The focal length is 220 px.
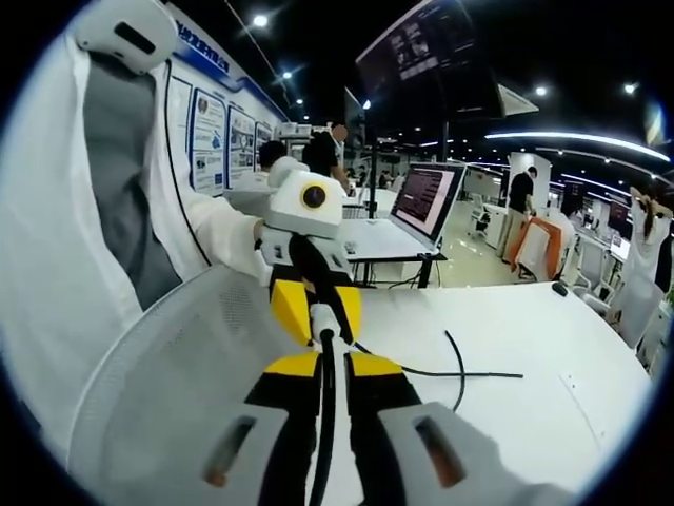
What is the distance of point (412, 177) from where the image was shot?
0.72 m

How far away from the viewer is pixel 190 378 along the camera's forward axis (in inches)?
6.44

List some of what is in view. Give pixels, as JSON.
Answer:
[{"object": "cable", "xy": [324, 423]}]

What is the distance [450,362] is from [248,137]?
3.06 meters

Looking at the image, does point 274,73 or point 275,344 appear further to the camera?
point 274,73

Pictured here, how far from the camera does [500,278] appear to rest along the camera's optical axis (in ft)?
7.25

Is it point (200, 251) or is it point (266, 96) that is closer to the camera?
point (200, 251)

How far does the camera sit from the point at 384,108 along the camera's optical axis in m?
0.66

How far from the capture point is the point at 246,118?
2.34 metres

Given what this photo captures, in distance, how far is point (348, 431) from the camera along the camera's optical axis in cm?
25.1

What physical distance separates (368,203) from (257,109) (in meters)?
2.49

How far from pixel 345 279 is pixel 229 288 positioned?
6.62 inches

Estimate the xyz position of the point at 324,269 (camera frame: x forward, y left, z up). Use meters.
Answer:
(0.192, 0.010, -0.014)

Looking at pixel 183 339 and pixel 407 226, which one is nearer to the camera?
pixel 183 339

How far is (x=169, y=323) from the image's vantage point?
0.17 metres

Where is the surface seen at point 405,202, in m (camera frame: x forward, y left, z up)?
(0.733, -0.240, 0.177)

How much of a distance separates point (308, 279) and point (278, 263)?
0.04 m

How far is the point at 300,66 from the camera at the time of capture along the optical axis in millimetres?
2343
